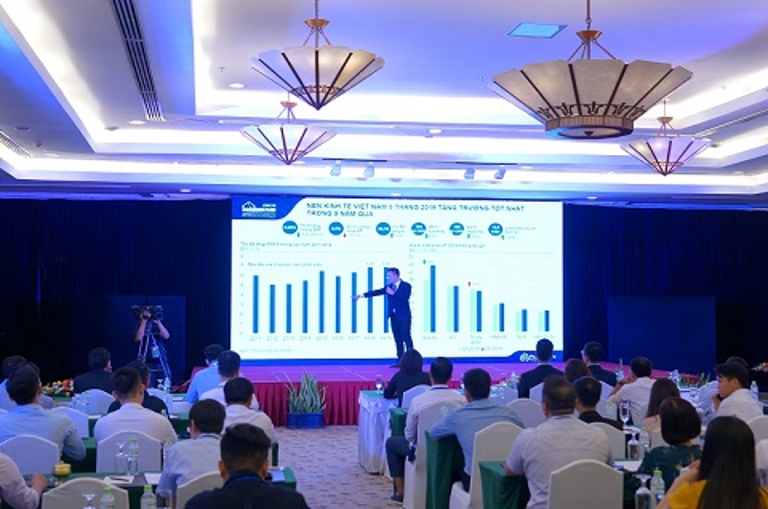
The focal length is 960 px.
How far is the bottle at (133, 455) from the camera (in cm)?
549.7
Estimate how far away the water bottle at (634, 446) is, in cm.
635.5
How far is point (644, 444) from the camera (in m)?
5.977
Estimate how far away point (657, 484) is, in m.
4.824
